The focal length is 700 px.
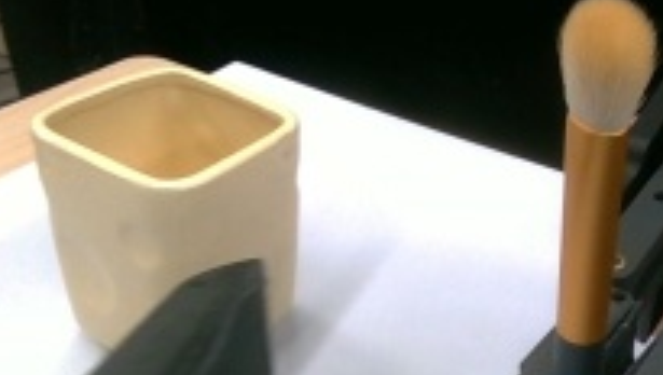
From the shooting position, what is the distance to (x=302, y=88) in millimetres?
588

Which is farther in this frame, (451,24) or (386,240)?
(451,24)

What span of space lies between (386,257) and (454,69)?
0.67m

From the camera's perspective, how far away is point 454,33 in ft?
3.29

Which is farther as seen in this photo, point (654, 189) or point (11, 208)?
point (11, 208)

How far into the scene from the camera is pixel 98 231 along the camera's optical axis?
0.920ft

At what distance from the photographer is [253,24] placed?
4.204 ft

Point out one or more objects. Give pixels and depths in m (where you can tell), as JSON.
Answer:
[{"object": "makeup brush", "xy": [593, 218]}, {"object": "cup", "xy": [163, 202], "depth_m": 0.261}]

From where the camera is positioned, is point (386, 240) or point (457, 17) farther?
point (457, 17)

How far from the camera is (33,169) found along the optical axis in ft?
1.51

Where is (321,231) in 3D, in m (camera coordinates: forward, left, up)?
(0.427, 0.004, -0.027)

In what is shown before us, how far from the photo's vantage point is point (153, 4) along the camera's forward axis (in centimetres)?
146.6

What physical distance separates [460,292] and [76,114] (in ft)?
0.69

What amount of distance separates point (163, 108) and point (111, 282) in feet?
0.29

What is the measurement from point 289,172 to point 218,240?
0.151 ft

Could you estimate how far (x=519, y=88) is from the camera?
963mm

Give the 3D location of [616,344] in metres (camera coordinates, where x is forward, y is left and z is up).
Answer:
(0.122, -0.053, -0.029)

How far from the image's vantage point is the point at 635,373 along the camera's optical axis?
11.6 centimetres
